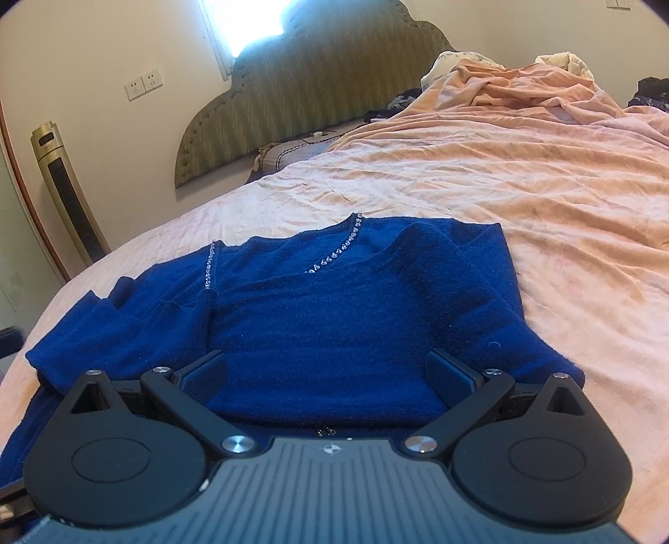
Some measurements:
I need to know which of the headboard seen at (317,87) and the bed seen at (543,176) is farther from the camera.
The headboard is farther.
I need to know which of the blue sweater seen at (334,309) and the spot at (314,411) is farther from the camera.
The blue sweater seen at (334,309) is farther.
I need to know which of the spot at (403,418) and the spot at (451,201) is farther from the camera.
The spot at (451,201) is farther.
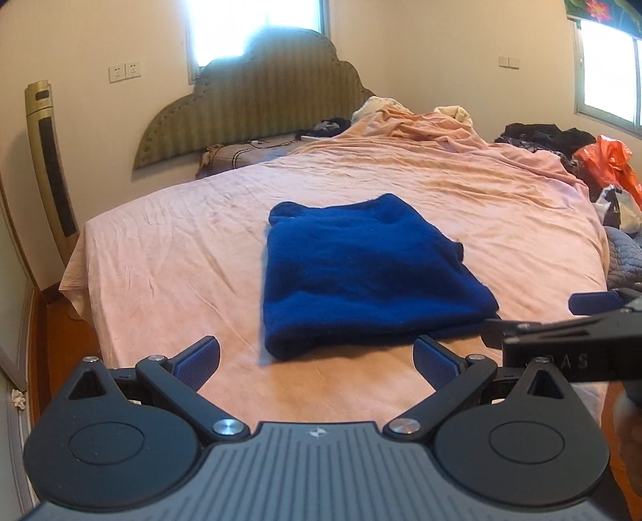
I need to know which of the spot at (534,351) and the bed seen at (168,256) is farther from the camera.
The bed seen at (168,256) is farther.
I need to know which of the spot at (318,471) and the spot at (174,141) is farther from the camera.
The spot at (174,141) is farther.
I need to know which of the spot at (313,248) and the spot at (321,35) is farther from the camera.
The spot at (321,35) is farther.
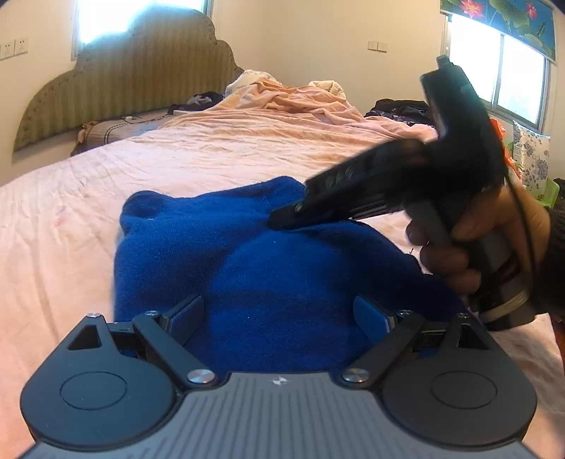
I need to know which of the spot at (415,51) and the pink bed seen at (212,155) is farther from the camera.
The spot at (415,51) is farther.
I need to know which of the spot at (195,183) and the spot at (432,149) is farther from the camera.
The spot at (195,183) is farther.
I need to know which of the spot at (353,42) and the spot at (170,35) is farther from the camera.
The spot at (353,42) is farther.
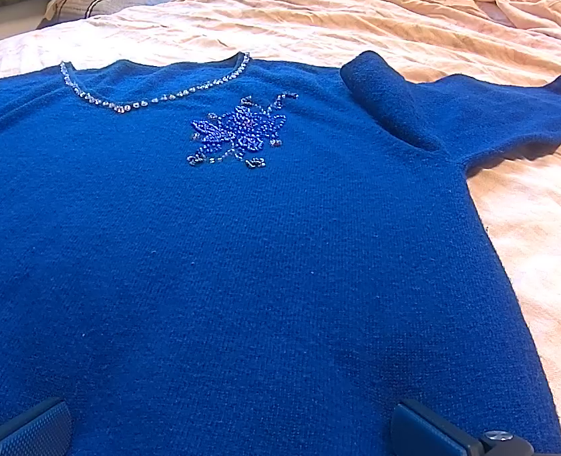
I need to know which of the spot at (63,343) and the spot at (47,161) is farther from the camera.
The spot at (47,161) is farther.
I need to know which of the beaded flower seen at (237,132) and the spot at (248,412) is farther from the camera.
The beaded flower seen at (237,132) is farther.
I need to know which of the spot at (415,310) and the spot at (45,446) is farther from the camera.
The spot at (415,310) is farther.
